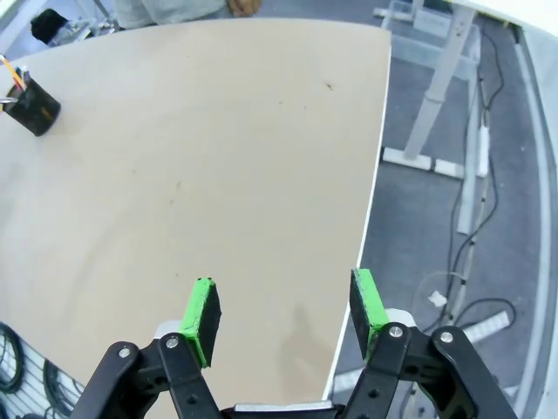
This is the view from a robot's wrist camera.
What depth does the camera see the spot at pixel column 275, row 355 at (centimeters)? 29.6 cm
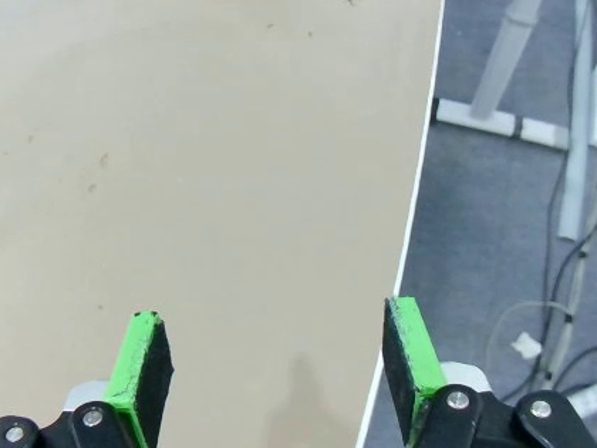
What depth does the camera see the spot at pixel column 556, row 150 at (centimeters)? 125.2 cm
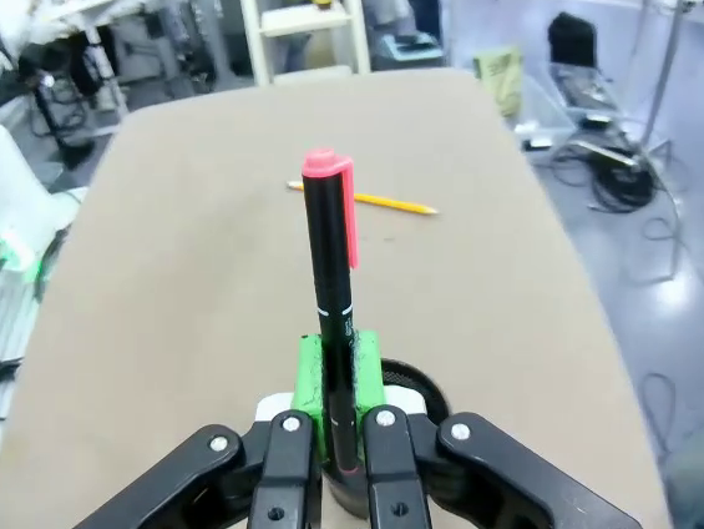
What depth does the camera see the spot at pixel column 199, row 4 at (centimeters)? 193.3 cm
